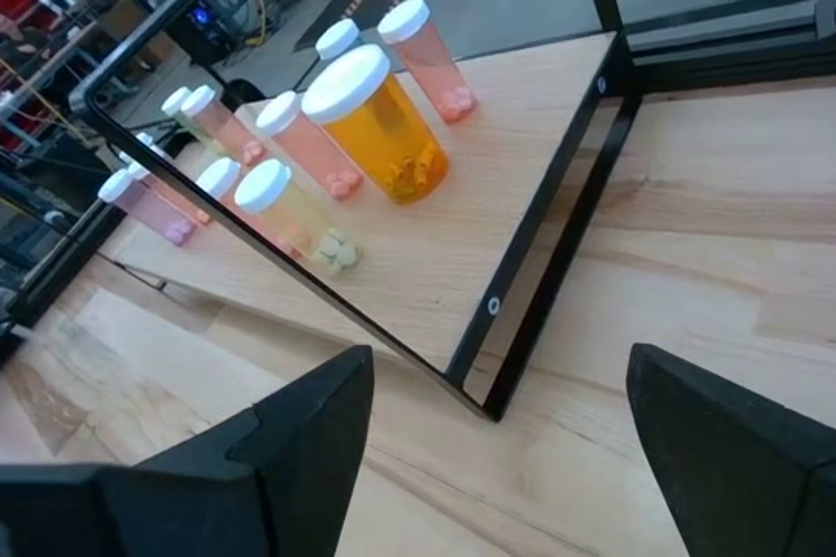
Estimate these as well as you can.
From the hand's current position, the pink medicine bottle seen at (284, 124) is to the left.
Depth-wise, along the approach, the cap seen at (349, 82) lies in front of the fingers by 11.5cm.
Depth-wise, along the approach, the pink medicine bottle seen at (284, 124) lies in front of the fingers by 15.0cm.
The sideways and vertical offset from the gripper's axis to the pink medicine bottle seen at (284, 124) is 8.7cm to the left and 3.9cm up.
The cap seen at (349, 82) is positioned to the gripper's left.
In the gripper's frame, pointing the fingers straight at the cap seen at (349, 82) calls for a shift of 4.9cm to the left and 5.7cm up.
